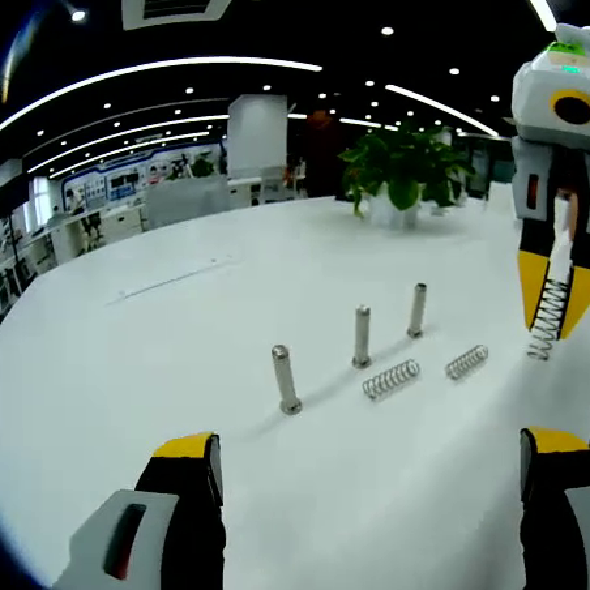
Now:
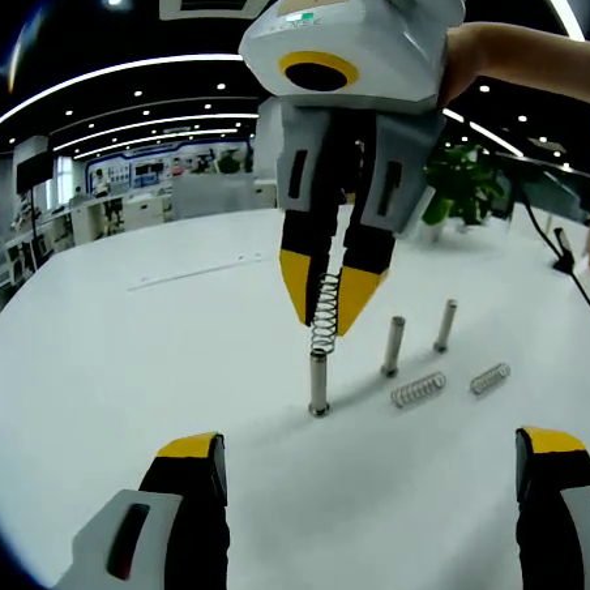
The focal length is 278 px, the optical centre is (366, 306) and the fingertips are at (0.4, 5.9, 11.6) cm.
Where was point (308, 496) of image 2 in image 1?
[286, 492]
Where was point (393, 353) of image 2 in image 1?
[362, 343]
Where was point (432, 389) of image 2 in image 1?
[405, 377]
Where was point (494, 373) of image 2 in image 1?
[471, 356]
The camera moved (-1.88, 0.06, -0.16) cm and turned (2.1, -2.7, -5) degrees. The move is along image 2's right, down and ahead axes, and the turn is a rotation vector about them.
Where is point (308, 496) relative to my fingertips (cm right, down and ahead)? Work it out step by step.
Match in image 1: (286, 492)
Lens distortion: too large to triangulate
Depth by eye ≈ 14.3 cm
Right of the camera ≈ -3.7 cm
Down from the camera ≈ 12.0 cm
From the fingertips = (right, down, depth) − fingertips = (-3.7, 12.0, 14.3) − (0.4, 5.9, 11.6) = (-4.1, 6.1, 2.7) cm
Between the fingers? no
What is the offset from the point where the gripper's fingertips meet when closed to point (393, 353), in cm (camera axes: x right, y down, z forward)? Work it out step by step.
Match in image 1: (362, 343)
Lens distortion: small
Without the rotation = (362, 343) rotated by (-2.1, 2.7, 5) degrees = (371, 354)
Disparity in x = 371 − 393 = -22 px
Pixels from centre = 371 − 366 = 5 px
Depth = (focal length × move right − pixels from centre × move ahead) / disparity = (278 × (-1.88) − 5 × (-0.16)) / (-22) = (-522.64 − (-0.8)) / (-22) = -521.84 / (-22) = 23.7 cm
Right of the camera = (x − centre x) × depth / focal length = (393 − 366) × 23.7 / 278 = 2.3 cm
Down from the camera = (y − centre y) × depth / focal length = (353 − 306) × 23.7 / 278 = 4.0 cm
From the fingertips = (right, down, depth) − fingertips = (2.3, 4.0, 23.7) − (0.4, 5.9, 11.6) = (1.9, -1.9, 12.1) cm
Between the fingers? no
